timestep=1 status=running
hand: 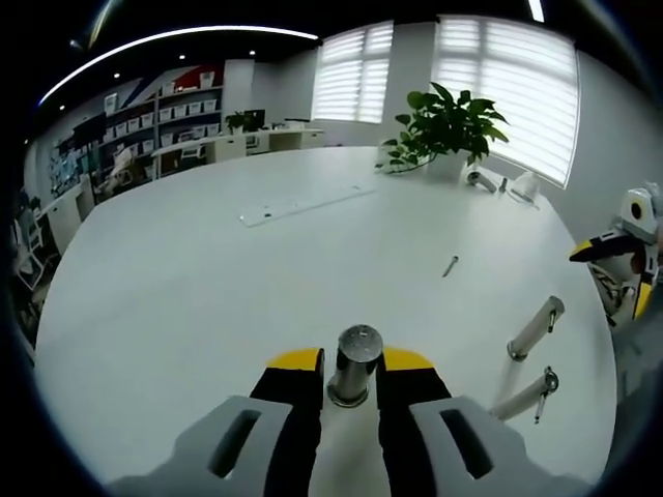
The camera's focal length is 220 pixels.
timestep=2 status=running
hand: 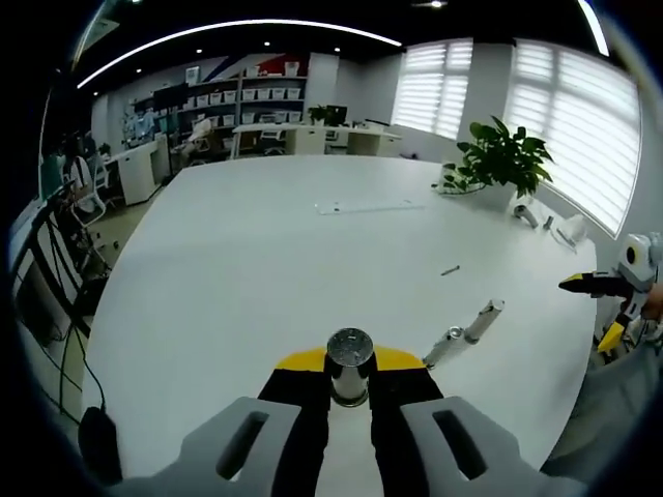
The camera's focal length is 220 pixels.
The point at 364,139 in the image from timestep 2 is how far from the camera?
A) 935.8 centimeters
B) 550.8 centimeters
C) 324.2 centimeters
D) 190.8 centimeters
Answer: C
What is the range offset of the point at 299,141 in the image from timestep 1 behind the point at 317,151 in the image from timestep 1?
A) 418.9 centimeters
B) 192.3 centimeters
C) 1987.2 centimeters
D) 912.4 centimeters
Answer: B
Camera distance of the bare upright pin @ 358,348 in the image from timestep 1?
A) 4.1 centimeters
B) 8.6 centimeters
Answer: B
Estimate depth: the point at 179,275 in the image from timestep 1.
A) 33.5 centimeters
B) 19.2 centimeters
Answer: B
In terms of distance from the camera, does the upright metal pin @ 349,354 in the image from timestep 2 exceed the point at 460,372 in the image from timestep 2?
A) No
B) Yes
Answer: A
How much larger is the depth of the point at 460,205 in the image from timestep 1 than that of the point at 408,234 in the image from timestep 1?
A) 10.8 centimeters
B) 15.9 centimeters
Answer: B
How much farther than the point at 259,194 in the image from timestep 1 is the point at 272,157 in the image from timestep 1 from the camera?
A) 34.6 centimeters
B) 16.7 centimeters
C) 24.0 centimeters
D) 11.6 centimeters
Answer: A
